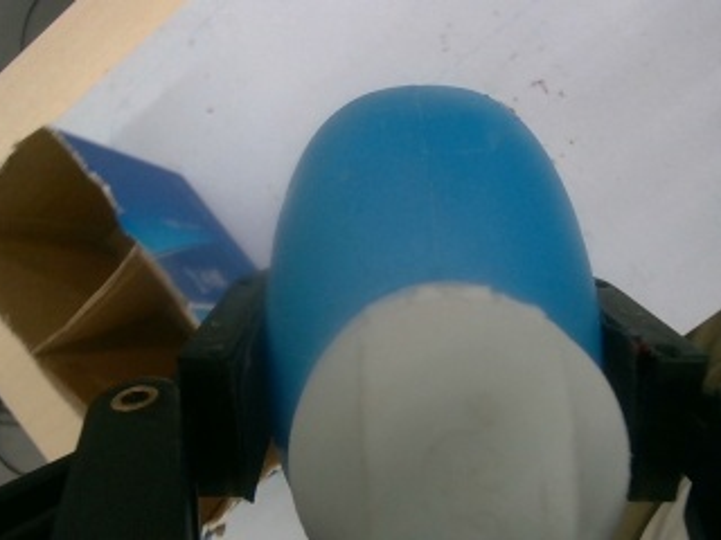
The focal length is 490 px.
(1) Are the camera and the box at (61, 271) separated by more than 0.19 m? Return a boolean.
Solution: True
(2) Are the camera and the point at (212, 160) separated by more than 1 m? Return a boolean.
Solution: False
(3) Are the camera and the point at (32, 498) separated by more than 0.046 m? Return a boolean.
Solution: True
(4) Are the camera and the point at (122, 86) separated by more than 1.1 m? Return a boolean.
Solution: False
(5) Are the camera and the point at (113, 241) separated by more than 0.23 m? Return a boolean.
Solution: True
(6) Are the camera and the point at (641, 354) separated by more than 0.1 m? Return a boolean.
Solution: False
(7) how far away is the point at (413, 282) from the camera in this shot
Answer in a sentence.
Solution: The camera sees the point at (413, 282) at a depth of 0.067 m.
